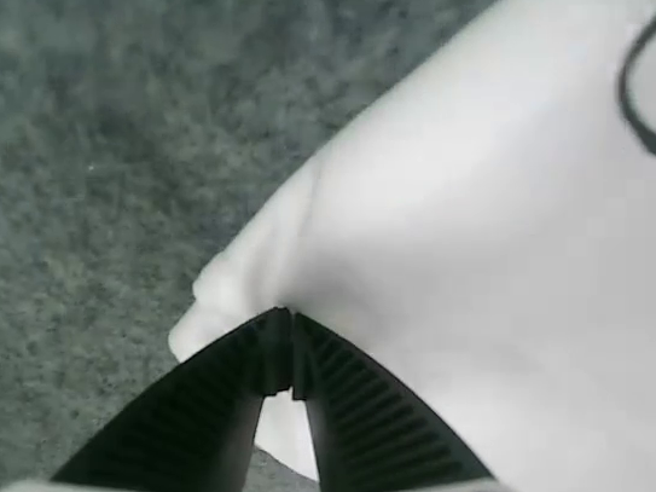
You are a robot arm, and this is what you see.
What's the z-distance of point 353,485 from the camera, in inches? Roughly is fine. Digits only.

3

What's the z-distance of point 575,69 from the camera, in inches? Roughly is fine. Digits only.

4

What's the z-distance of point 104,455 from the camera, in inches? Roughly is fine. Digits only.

3

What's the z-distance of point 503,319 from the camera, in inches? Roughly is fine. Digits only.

5

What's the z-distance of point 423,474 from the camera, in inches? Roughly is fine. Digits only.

3

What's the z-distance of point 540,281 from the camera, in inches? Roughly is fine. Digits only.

5

